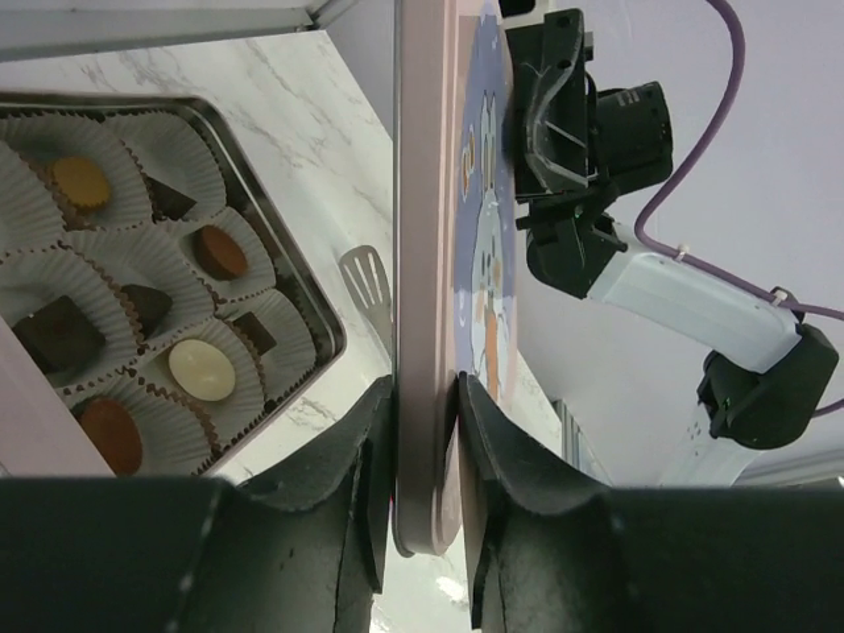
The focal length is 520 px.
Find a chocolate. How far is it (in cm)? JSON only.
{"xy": [57, 335], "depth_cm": 22.1}
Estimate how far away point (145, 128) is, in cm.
29.2
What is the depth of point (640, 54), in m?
0.641
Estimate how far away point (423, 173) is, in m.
0.118
